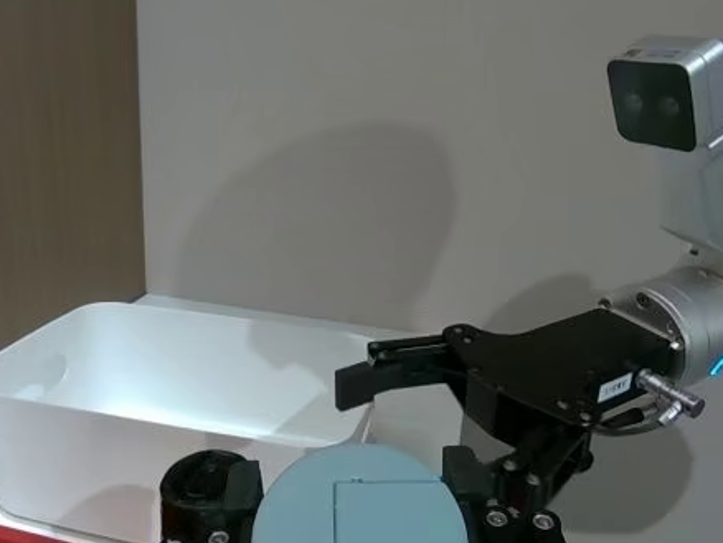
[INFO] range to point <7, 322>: 70cm
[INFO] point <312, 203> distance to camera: 89cm
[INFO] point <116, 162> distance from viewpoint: 87cm
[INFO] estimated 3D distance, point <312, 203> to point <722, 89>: 66cm
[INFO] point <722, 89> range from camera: 27cm
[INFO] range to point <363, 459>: 17cm
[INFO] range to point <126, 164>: 89cm
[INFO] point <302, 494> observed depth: 16cm
